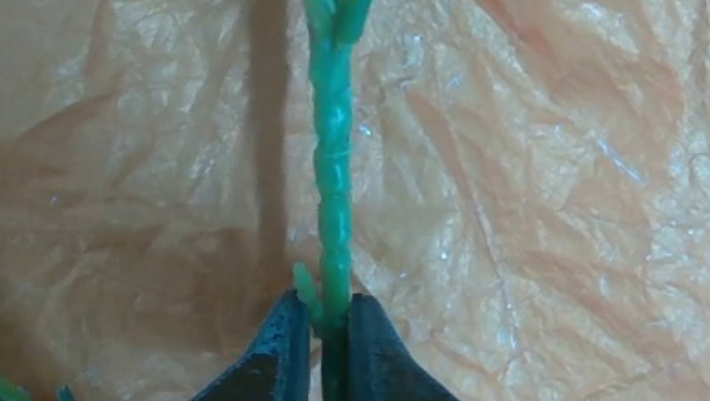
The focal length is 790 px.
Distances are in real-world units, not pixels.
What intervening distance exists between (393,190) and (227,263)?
0.03m

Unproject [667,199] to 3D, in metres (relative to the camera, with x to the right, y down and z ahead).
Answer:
(0.070, 0.000, 0.179)

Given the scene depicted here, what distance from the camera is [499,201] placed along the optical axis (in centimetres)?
16.1

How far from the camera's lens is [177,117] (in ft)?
0.43

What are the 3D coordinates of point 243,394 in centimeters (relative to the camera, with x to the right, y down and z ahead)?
(-1.3, 2.3, 9.4)

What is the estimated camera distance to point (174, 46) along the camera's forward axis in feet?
0.42

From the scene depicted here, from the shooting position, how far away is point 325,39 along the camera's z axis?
0.450 feet

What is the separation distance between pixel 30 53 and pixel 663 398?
16.1cm

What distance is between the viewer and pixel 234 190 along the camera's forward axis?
0.452 ft

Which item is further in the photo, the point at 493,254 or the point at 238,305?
the point at 493,254

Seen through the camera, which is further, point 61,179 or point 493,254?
point 493,254

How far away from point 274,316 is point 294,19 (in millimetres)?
51

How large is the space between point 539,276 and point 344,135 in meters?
0.06

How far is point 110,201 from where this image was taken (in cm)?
12.9

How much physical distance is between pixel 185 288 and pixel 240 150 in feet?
0.09

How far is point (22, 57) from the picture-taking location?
11.9 centimetres

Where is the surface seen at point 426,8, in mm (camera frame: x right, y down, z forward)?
(13, -35, 146)

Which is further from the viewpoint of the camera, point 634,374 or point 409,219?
point 634,374

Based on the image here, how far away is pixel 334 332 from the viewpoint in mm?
142

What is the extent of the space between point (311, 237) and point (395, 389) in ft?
0.17

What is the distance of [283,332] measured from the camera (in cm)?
11.8

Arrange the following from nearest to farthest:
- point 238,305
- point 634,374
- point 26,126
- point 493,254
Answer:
point 26,126 → point 238,305 → point 493,254 → point 634,374

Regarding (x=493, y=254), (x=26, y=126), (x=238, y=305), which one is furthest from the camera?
(x=493, y=254)
